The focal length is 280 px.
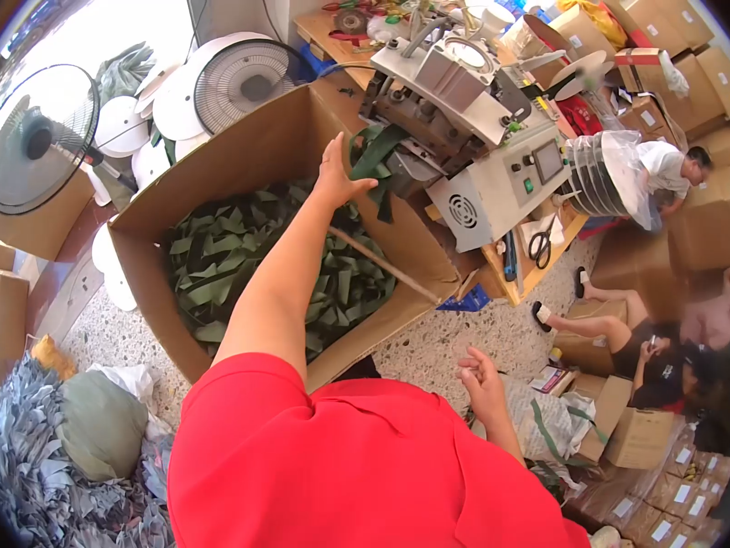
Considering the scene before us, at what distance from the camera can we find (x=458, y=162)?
408 mm

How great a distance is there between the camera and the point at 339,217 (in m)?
0.970

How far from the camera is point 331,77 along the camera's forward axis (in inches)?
28.40

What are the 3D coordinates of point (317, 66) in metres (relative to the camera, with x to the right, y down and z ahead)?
(-0.164, -0.707, 0.758)

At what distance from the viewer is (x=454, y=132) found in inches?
14.71

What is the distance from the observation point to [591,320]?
132.1 centimetres

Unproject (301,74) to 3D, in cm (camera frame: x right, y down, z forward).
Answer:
(-24.8, -76.5, 86.1)

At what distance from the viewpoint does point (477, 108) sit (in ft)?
0.976

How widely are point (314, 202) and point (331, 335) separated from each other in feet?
1.595

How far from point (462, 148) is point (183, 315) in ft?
2.428

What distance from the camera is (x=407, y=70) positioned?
0.912 ft

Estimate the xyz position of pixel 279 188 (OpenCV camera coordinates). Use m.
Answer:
(-0.333, -0.334, 1.032)

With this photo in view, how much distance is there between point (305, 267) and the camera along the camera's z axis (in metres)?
0.365

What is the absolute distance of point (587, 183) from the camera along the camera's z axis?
645mm

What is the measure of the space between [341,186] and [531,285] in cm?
56.3

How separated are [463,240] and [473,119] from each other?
318 mm

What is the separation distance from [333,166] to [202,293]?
1.439 ft

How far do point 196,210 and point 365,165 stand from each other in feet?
1.787

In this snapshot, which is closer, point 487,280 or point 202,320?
point 202,320
